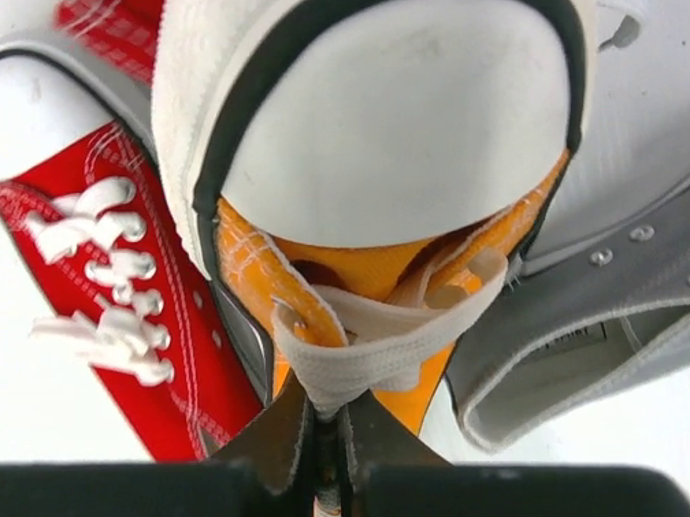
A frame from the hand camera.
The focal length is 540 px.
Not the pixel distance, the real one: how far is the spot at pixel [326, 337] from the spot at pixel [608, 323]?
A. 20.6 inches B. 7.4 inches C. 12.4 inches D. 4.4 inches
B.
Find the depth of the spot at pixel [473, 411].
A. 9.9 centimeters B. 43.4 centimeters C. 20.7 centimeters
C.
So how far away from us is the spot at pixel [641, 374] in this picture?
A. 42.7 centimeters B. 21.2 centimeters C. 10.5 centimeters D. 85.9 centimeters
B.
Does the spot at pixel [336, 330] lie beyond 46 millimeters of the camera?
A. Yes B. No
A.
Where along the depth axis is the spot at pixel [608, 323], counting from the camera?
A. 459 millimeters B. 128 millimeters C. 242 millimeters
C.
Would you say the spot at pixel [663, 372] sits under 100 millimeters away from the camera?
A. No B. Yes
A.
